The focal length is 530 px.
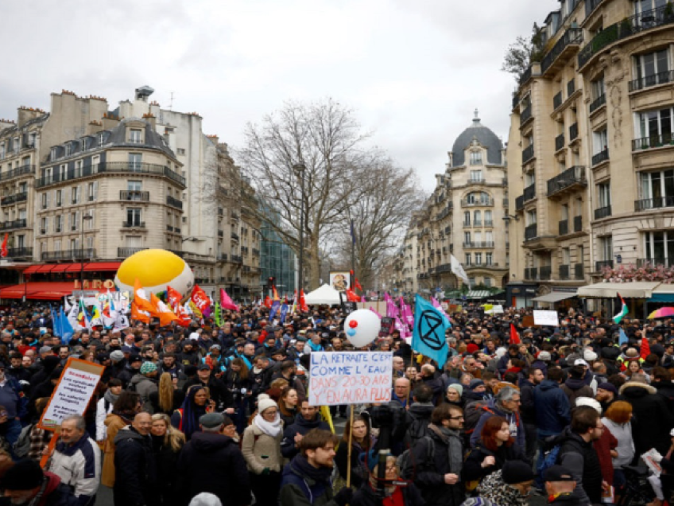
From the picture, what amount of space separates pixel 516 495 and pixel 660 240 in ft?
78.9

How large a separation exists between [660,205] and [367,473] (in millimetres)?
23796

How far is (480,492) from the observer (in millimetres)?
3926

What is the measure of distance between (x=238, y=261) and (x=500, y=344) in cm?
4834

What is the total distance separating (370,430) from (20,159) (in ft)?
183

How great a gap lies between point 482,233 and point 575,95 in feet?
117

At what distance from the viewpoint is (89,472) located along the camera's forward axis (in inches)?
171

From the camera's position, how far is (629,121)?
2414cm

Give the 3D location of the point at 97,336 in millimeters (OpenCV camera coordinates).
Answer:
(-5748, 1992, 12656)

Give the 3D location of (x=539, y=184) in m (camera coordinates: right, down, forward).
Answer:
(12.75, -4.33, 33.25)

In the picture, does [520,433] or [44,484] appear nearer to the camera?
[44,484]

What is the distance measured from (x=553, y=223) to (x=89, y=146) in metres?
38.0

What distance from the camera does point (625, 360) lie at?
9.03 metres

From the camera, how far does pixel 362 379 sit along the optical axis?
498cm

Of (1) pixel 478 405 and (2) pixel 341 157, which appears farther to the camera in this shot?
(2) pixel 341 157

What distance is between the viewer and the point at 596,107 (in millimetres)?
26516

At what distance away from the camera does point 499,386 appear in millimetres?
6328

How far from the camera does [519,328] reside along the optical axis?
19.4m

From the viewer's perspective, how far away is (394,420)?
15.8ft

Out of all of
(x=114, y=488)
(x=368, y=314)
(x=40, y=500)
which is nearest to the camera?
(x=40, y=500)

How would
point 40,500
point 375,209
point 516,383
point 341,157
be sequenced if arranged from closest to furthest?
point 40,500, point 516,383, point 341,157, point 375,209

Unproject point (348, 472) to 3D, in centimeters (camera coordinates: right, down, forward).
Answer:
(9, 181, 434)

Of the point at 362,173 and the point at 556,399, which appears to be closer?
the point at 556,399
